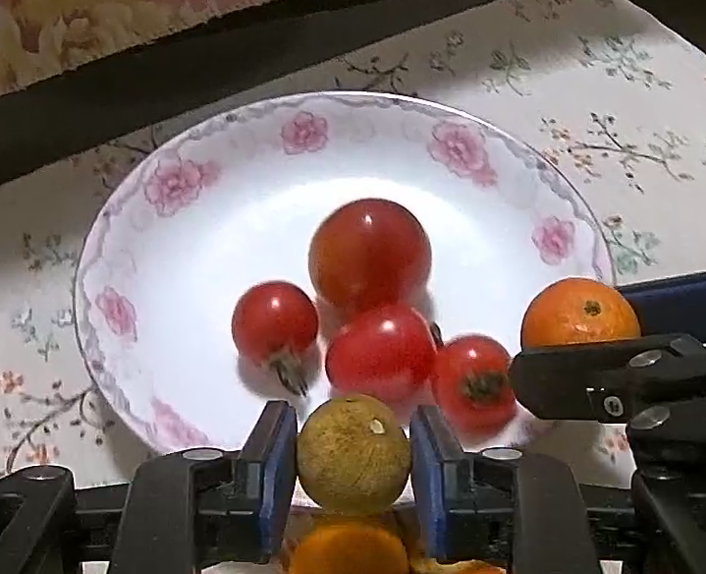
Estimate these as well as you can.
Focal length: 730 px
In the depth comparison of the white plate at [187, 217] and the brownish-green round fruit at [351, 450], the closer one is the brownish-green round fruit.
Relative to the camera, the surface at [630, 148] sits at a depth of 13.2 inches.
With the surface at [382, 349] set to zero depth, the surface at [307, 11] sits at 3.8 inches.
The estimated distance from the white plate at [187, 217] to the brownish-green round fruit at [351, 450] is 6.4 inches.
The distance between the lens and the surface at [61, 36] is 10.8 inches.
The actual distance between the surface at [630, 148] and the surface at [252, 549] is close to 11.5 inches.
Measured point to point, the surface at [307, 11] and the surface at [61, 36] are 4.4 inches apart.
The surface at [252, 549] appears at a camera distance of 4.3 inches.
